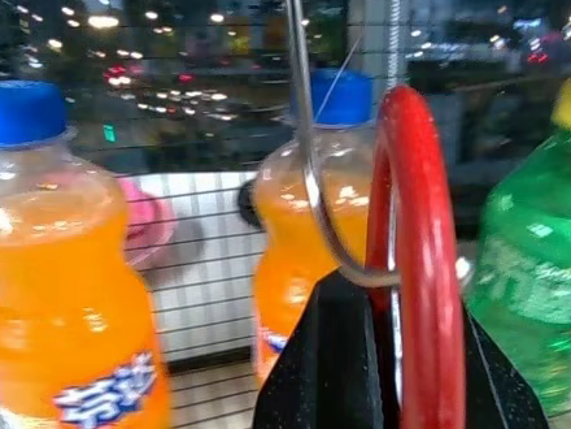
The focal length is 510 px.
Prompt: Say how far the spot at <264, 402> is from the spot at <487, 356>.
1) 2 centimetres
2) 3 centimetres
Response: 2)

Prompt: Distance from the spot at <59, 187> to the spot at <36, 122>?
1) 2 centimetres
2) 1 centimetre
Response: 1)

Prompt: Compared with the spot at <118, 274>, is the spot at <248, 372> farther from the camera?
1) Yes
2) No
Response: 1)

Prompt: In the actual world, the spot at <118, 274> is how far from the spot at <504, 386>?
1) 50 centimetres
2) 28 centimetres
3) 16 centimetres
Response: 3)

